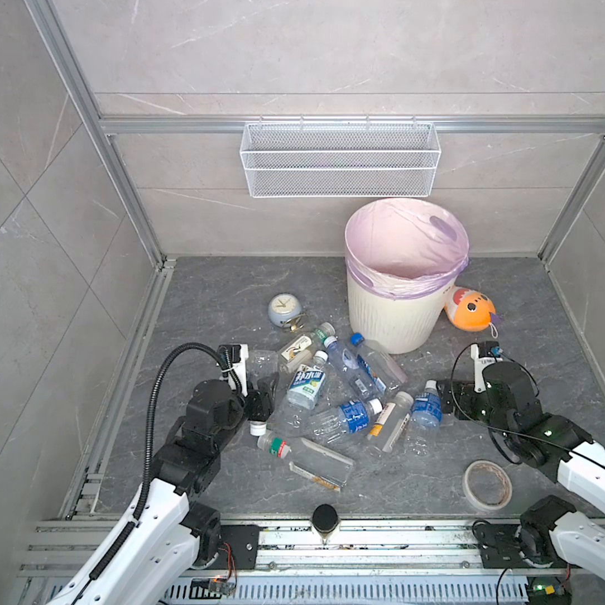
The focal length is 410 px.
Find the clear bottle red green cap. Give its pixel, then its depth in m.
(316, 462), 0.852 m
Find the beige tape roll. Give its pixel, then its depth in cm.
(486, 484), 82.8 cm
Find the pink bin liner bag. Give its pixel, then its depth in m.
(399, 249), 1.034 m
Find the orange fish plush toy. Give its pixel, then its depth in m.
(473, 311), 0.986 m
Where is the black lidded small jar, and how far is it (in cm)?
(324, 517), 70.5 cm
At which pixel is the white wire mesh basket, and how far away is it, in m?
(276, 165), 0.898 m
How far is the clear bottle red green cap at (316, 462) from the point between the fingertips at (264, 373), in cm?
22.3
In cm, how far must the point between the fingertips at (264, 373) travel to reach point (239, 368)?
10.5
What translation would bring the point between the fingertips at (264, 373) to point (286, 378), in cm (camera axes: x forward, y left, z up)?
15.6, -2.5, -4.5
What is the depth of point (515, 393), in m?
0.610
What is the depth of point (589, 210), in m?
1.089
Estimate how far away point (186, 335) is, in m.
1.055
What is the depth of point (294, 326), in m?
1.062
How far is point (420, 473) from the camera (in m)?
0.842
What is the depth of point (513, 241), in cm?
123.1
